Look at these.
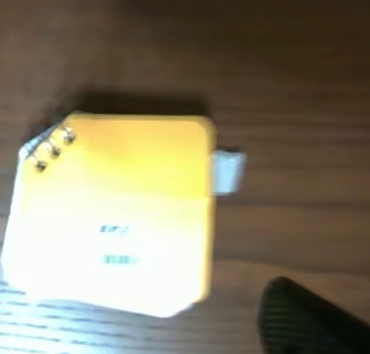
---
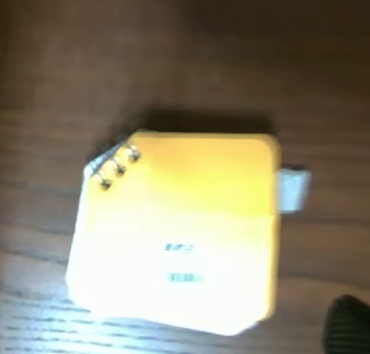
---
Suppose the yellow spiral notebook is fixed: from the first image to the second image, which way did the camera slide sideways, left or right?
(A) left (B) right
(A)

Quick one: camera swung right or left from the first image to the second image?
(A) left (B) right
(A)

